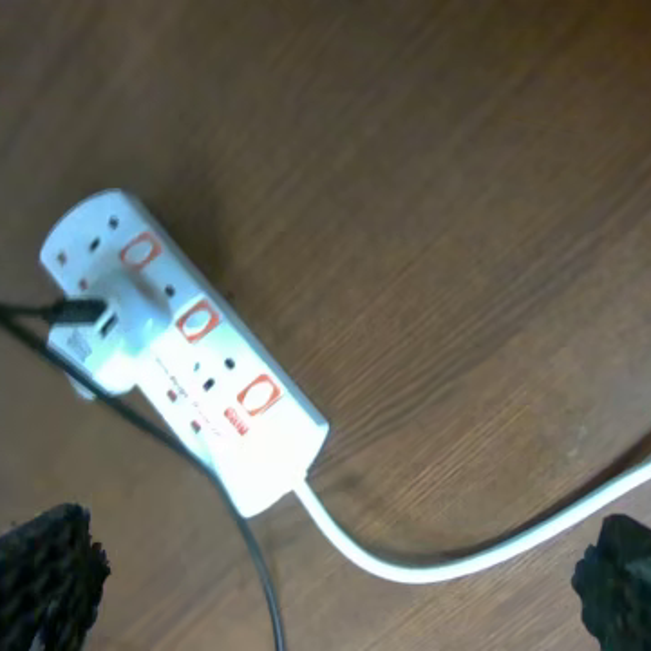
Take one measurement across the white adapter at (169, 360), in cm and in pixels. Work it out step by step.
True size ~ 20.7 cm
Edge pixels: (55, 226), (283, 492)
Size in the image = sqrt((283 - 55)**2 + (492 - 226)**2) = 350 px
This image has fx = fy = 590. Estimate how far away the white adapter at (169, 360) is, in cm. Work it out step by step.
Depth = focal length * true size / size in the image = 590 * 20.7 / 350 = 34.9 cm
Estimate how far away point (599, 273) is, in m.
0.29
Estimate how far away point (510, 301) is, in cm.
30.7
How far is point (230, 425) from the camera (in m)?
0.32
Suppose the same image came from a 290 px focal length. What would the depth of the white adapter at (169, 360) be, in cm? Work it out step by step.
Depth = focal length * true size / size in the image = 290 * 20.7 / 350 = 17.2 cm
